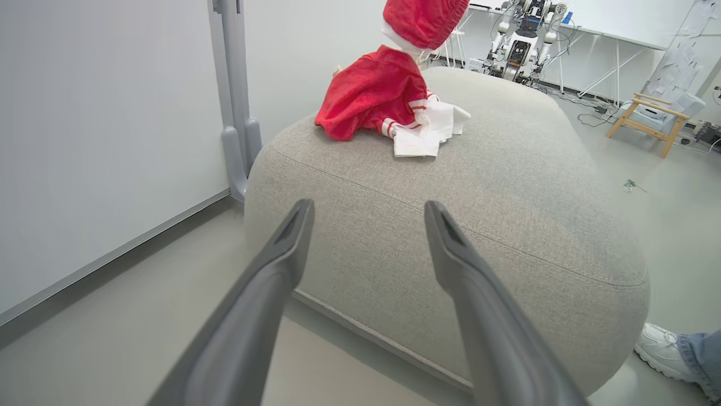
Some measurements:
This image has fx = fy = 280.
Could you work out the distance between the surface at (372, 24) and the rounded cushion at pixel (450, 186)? 92cm
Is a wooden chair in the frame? Yes
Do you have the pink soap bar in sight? No
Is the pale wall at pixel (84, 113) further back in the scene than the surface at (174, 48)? No
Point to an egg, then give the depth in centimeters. I don't see the egg anywhere in the frame.
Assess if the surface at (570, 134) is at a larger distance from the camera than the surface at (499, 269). Yes
